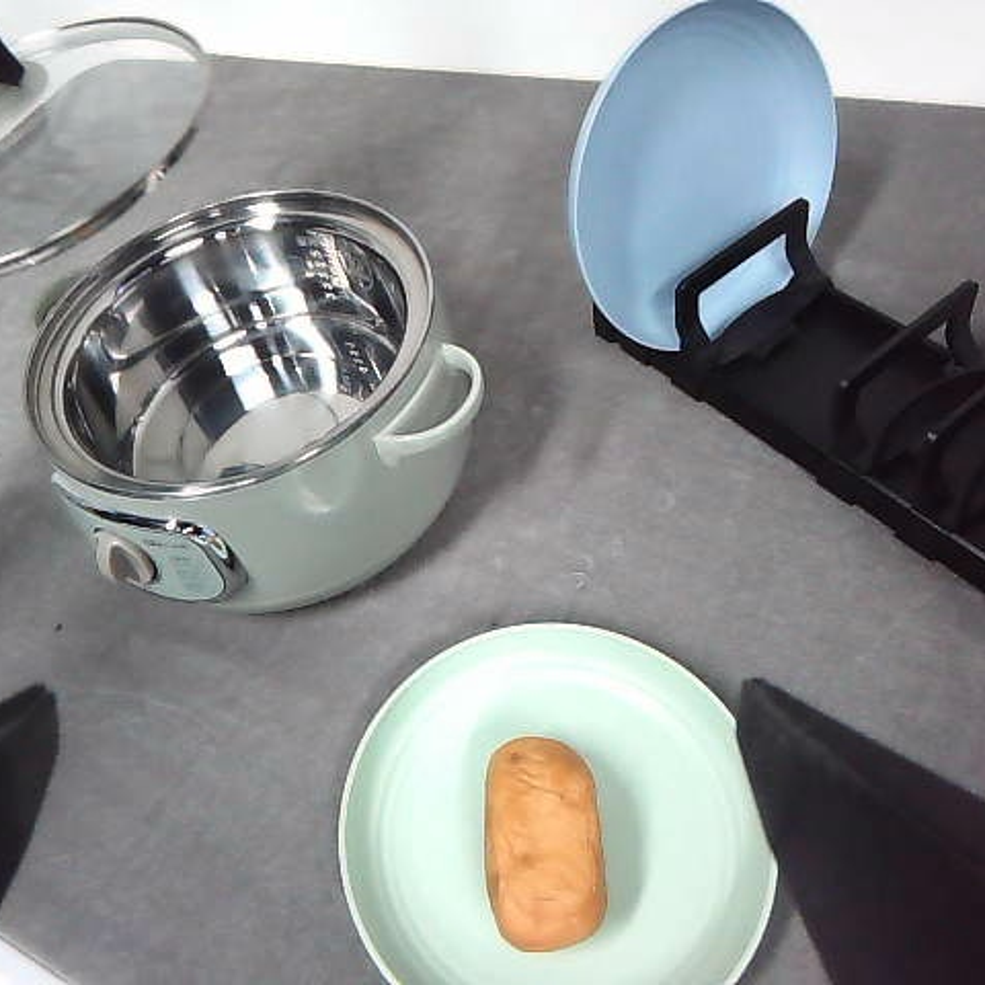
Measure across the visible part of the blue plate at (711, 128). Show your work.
Physical size ≈ 18.7 cm
Edge pixels: (579, 259), (819, 60)
Size in the image = √((819 − 579)² + (259 − 60)²) = 312 px
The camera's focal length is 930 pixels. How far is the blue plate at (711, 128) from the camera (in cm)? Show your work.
Distance from the camera = focal length × physical size / size in the image = 930 × 18.7 / 312 = 55.7 cm
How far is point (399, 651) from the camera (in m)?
0.528
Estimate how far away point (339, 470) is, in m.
0.464
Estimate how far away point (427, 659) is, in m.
0.521
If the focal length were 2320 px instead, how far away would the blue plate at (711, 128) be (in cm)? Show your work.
Distance from the camera = focal length × physical size / size in the image = 2320 × 18.7 / 312 = 139.1 cm
